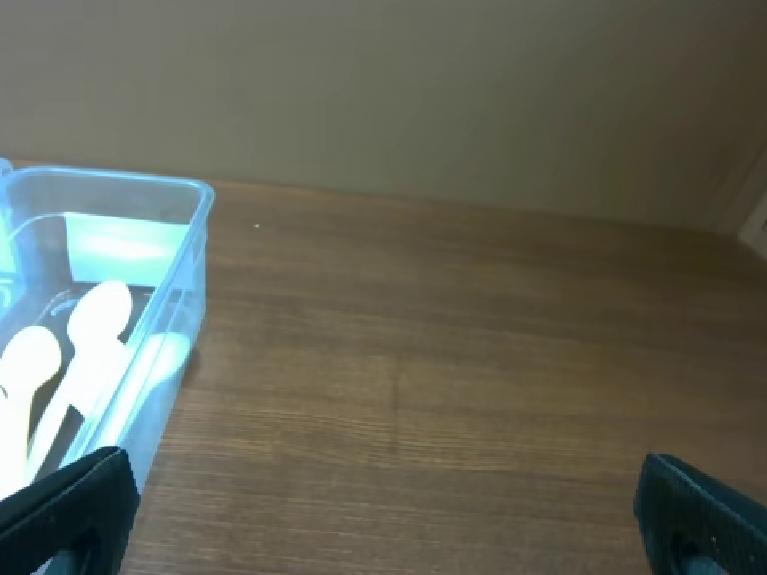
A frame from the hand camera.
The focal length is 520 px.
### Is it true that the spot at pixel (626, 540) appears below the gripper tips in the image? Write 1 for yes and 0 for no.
1

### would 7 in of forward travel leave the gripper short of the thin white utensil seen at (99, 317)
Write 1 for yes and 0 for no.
1

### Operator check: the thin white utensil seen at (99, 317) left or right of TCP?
left

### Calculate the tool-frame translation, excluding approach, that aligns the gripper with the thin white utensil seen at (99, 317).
left 7.9 in / down 3.9 in

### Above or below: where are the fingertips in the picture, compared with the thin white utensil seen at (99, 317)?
below

